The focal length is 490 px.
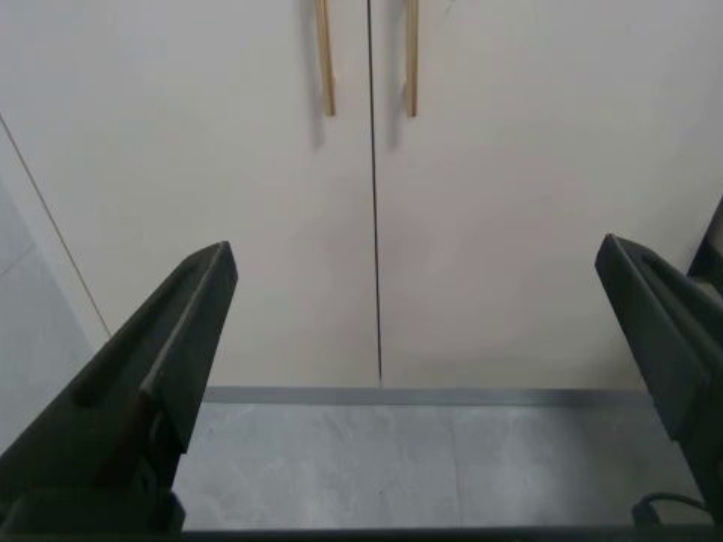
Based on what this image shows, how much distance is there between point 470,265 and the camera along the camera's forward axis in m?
0.637

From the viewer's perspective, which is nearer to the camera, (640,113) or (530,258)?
(640,113)

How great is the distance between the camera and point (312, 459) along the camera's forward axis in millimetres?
831

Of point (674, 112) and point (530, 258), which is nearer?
point (674, 112)

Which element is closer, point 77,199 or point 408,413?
point 77,199

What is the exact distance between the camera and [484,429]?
85.8 centimetres

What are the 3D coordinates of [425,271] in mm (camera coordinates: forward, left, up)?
(648, -84, -1)

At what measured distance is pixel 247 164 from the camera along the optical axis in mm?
562

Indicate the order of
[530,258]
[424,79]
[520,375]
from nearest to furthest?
[424,79]
[530,258]
[520,375]

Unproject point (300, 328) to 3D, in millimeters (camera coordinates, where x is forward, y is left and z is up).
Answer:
(729, 90, -85)

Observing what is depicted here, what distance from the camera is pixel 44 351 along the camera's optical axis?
0.664 metres

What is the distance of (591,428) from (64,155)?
89.3cm

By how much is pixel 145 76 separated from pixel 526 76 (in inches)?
15.06

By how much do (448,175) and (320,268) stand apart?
0.209 meters

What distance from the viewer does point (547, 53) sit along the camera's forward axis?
468 mm

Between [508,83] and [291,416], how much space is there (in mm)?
674

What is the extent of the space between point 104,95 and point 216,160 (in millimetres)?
125

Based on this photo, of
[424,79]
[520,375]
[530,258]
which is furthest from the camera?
[520,375]

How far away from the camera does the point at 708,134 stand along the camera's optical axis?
507 mm

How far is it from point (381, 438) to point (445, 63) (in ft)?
2.050

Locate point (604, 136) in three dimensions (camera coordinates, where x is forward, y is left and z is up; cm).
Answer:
(51.5, -26.0, 14.5)

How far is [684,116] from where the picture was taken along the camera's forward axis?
0.496 meters

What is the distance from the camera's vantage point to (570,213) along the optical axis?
578 mm
